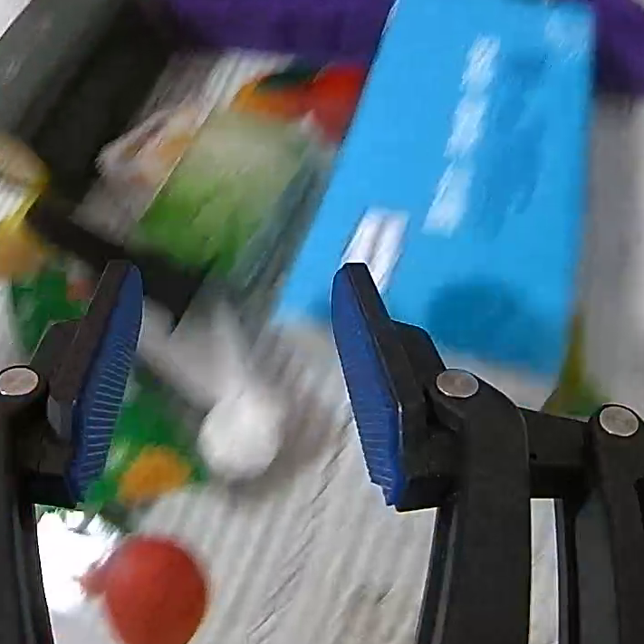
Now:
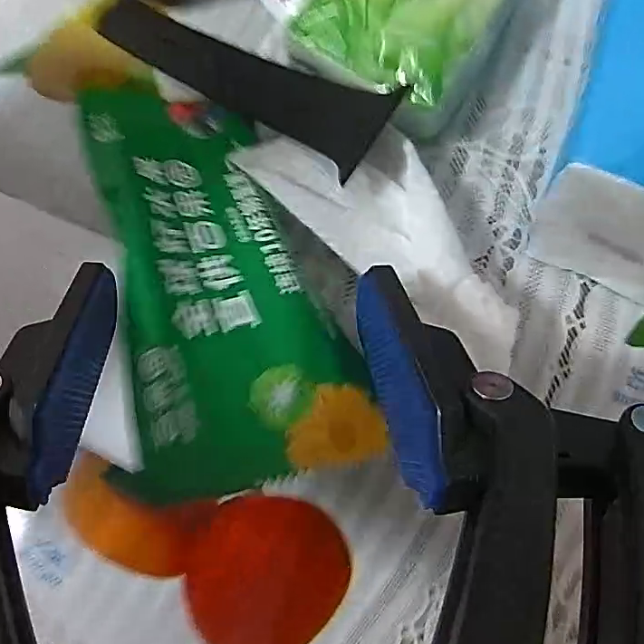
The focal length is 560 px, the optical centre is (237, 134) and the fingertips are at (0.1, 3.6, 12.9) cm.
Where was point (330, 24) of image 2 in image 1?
[162, 222]
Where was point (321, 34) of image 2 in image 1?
[156, 230]
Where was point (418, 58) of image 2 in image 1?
[217, 241]
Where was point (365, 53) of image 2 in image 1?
[184, 241]
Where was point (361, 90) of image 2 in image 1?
[178, 270]
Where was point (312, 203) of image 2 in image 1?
[154, 347]
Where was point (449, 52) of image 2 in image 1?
[238, 234]
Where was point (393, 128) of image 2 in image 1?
[209, 289]
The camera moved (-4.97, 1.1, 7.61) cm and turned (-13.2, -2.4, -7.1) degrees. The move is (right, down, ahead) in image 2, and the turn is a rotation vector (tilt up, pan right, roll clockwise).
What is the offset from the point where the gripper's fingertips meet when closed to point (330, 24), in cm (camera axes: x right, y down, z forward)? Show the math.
Same point in image 1: (162, 222)
Lens distortion: small
Without the rotation = (162, 222) rotated by (13.2, 2.4, 7.1) degrees = (184, 84)
Parallax in x = 184 − 330 = -146 px
Pixels from centre = 184 − 237 = -53 px
Depth = (focal length × move right − pixels from centre × move ahead) ÷ parallax = (560 × (-4.97) − (-53) × 7.61) ÷ (-146) = (-2783.2 − (-403.33)) ÷ (-146) = -2379.87 ÷ (-146) = 16.3 cm
Right of the camera = (x − centre x) × depth ÷ focal length = (330 − 237) × 16.3 ÷ 560 = 2.7 cm
Down from the camera = (y − centre y) × depth ÷ focal length = (24 − 134) × 16.3 ÷ 560 = -3.2 cm
Offset = (right, down, depth) − fingertips = (2.7, -3.2, 16.3) − (0.1, 3.6, 12.9) = (2.6, -6.8, 3.4) cm
Is that point where the fingertips would close? no
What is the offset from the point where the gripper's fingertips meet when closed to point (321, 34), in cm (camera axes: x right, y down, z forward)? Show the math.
Same point in image 1: (156, 230)
Lens distortion: small
Without the rotation = (156, 230) rotated by (13.2, 2.4, 7.1) degrees = (177, 91)
Parallax in x = 177 − 321 = -144 px
Pixels from centre = 177 − 237 = -60 px
Depth = (focal length × move right − pixels from centre × move ahead) ÷ parallax = (560 × (-4.97) − (-60) × 7.61) ÷ (-144) = (-2783.2 − (-456.6)) ÷ (-144) = -2326.6 ÷ (-144) = 16.2 cm
Right of the camera = (x − centre x) × depth ÷ focal length = (321 − 237) × 16.2 ÷ 560 = 2.4 cm
Down from the camera = (y − centre y) × depth ÷ focal length = (34 − 134) × 16.2 ÷ 560 = -2.9 cm
Offset = (right, down, depth) − fingertips = (2.4, -2.9, 16.2) − (0.1, 3.6, 12.9) = (2.3, -6.5, 3.3) cm
Is that point where the fingertips would close? no
